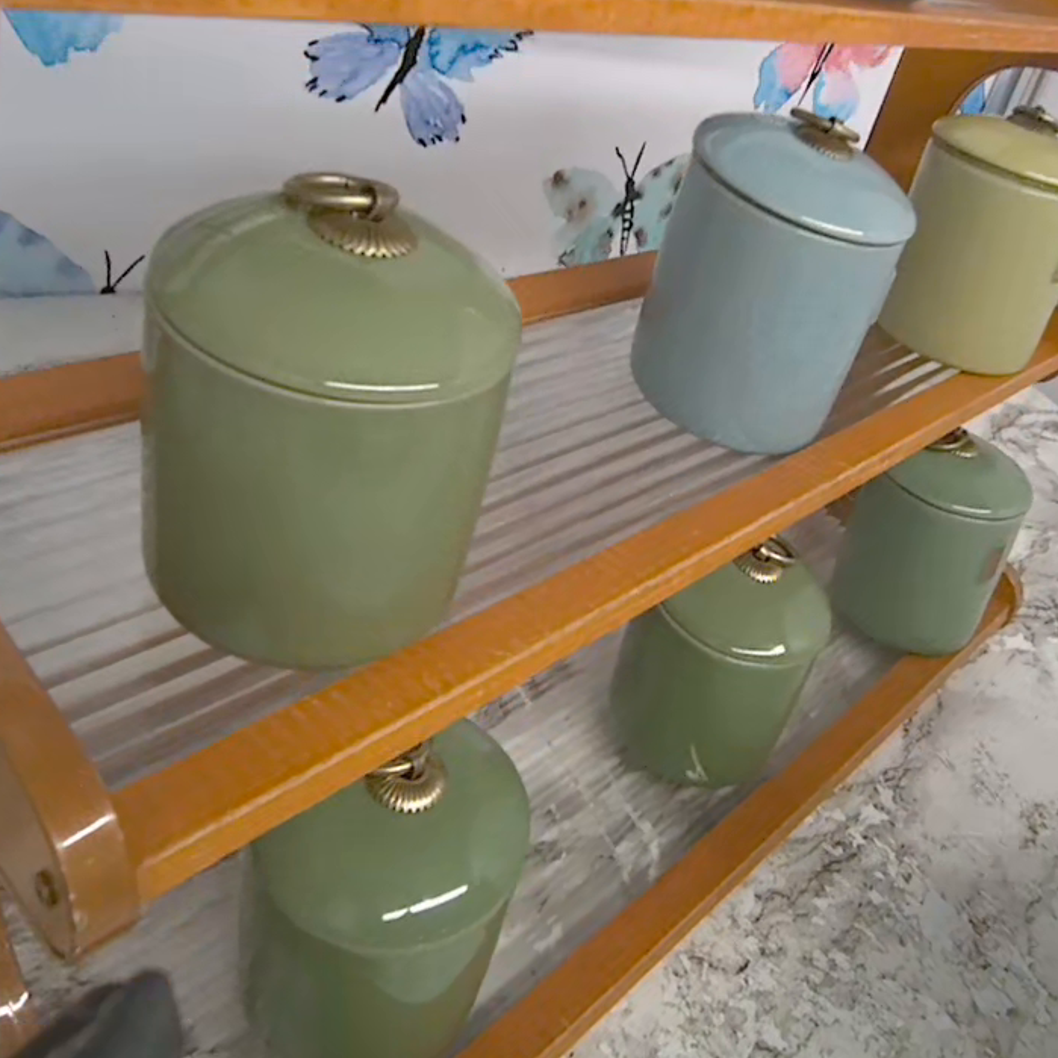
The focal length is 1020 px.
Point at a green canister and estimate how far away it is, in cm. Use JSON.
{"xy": [383, 875], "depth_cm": 25.8}
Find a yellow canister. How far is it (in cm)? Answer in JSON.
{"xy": [1010, 188], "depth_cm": 41.9}
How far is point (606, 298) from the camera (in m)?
0.412
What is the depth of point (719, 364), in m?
0.340
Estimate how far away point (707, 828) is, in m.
0.415
